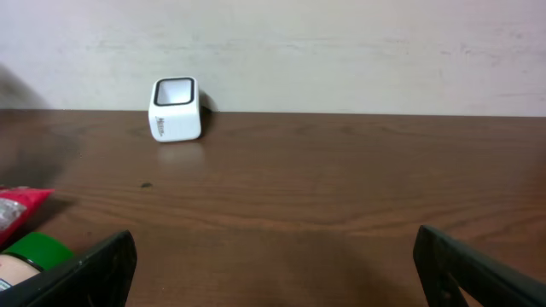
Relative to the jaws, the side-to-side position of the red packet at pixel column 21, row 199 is 11.3 in to the left.
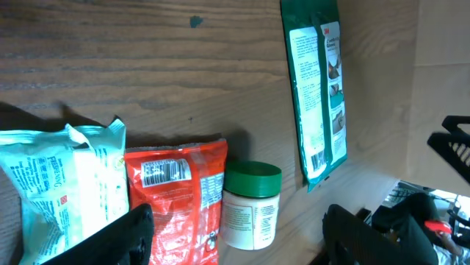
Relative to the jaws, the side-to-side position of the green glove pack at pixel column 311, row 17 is 4.2 in to the right.
